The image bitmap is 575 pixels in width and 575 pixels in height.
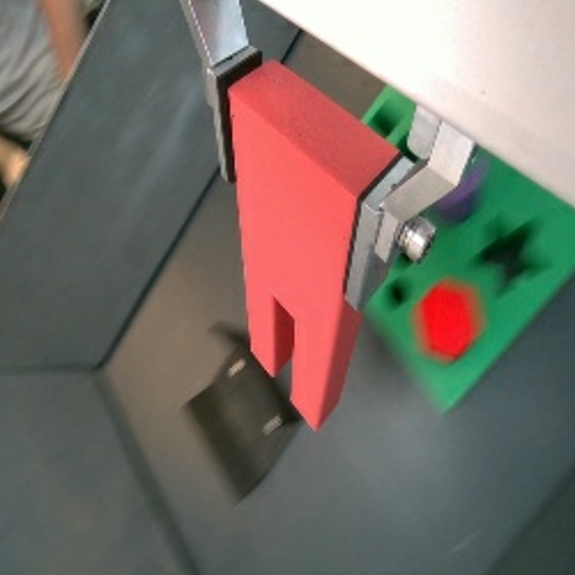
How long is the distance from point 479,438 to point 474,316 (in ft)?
0.425

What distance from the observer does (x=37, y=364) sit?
0.568 meters

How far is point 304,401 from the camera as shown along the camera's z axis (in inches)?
8.52

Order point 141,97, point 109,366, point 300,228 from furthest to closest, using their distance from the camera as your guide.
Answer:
point 109,366
point 141,97
point 300,228

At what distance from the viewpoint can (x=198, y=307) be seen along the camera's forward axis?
52.7 cm

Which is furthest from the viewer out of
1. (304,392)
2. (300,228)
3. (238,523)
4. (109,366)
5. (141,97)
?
(109,366)

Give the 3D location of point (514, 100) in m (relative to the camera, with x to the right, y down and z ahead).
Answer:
(0.040, -0.025, 0.063)

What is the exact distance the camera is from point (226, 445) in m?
0.449

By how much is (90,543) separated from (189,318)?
255 millimetres

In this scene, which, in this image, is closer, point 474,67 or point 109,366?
point 474,67

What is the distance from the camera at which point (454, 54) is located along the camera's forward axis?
67 millimetres

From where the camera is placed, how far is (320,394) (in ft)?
0.635

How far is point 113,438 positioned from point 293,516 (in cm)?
29.0

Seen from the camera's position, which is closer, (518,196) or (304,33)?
(518,196)

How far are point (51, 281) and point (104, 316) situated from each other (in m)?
0.085

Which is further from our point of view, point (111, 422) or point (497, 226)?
point (111, 422)

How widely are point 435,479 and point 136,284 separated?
18.12 inches

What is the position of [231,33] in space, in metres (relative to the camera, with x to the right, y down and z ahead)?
(-0.021, -0.070, 0.130)

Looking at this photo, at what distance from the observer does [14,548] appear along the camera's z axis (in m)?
0.445

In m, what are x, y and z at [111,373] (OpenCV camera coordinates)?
(-0.289, 0.106, 0.581)

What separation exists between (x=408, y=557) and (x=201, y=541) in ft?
0.875

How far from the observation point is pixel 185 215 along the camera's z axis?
0.546 meters

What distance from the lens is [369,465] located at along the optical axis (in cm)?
40.4
